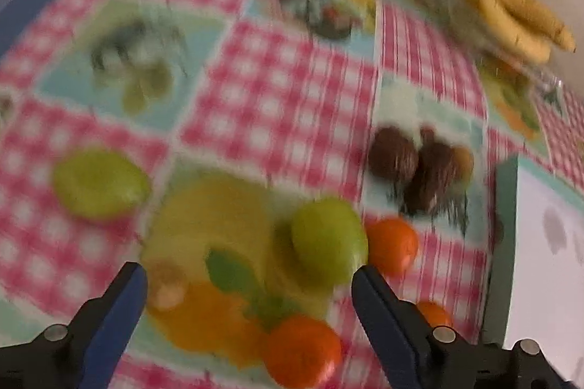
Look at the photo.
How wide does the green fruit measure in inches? 1.5
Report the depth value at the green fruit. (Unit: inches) 6.2
